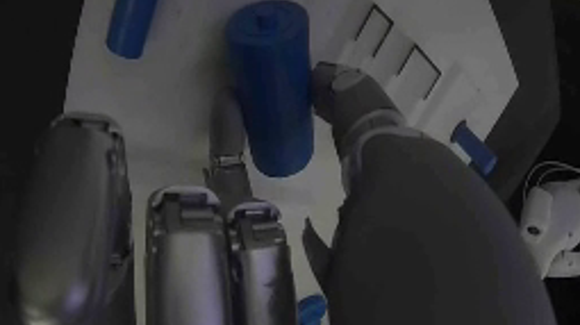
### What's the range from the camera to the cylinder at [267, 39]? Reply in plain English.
Along the camera's viewing axis, the cylinder at [267, 39] is 10.7 centimeters out.

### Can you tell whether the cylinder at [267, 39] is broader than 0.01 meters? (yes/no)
Yes

